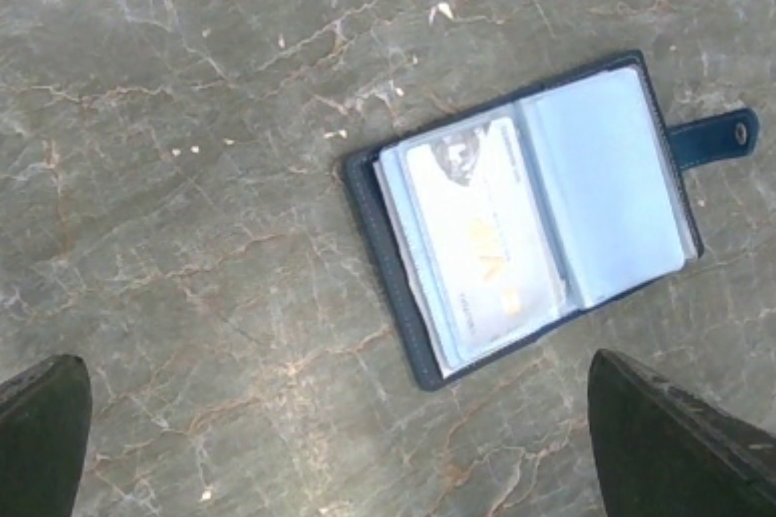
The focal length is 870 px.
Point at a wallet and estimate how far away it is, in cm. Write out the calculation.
Position in the image: (524, 211)
Opposite edges: (525, 90), (606, 303)
Size in the image = √((606 - 525)² + (303 - 90)²) = 228 px
Actual size ≈ 10.1 cm
Depth = focal length × actual size / size in the image = 870 × 10.1 / 228 = 38.5 cm
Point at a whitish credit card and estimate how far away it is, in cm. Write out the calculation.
Position in the image: (466, 169)
Opposite edges: (458, 130), (513, 337)
Size in the image = √((513 - 458)² + (337 - 130)²) = 214 px
Actual size ≈ 9.1 cm
Depth = focal length × actual size / size in the image = 870 × 9.1 / 214 = 37.0 cm
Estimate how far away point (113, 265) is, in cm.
31.9
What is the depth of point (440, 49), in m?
0.368
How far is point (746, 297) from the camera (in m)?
0.430
